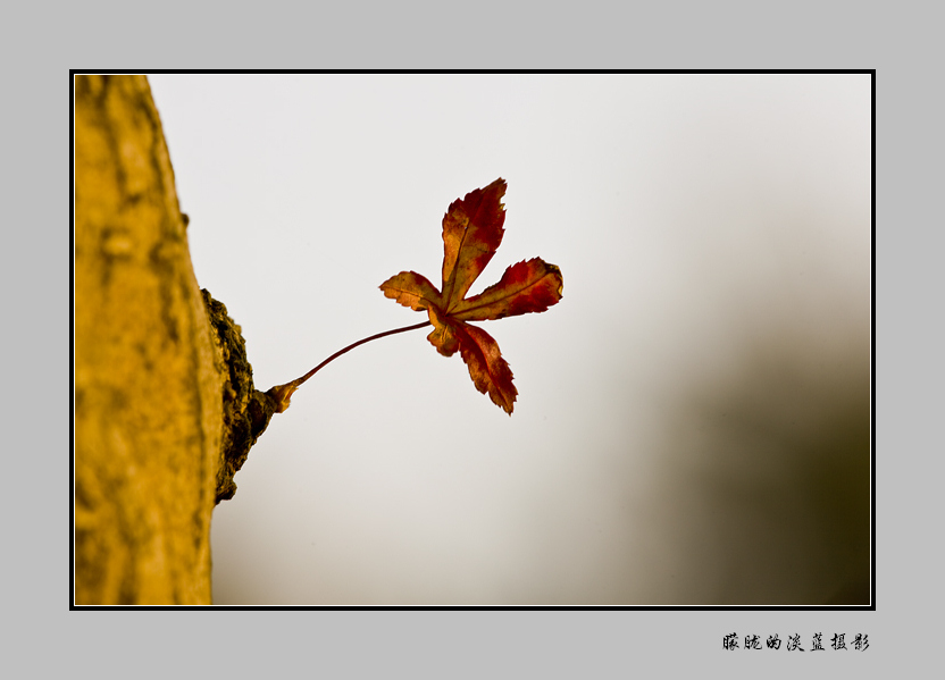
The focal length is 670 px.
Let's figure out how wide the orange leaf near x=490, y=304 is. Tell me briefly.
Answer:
37 mm, roughly.
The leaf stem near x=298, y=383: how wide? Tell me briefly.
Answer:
Somewhere near 1 mm.
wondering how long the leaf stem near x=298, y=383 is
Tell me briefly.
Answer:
Probably 36 mm.
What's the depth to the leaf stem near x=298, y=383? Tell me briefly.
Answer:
Depth: 137 mm.
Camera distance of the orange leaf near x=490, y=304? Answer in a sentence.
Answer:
It's about 140 mm away.
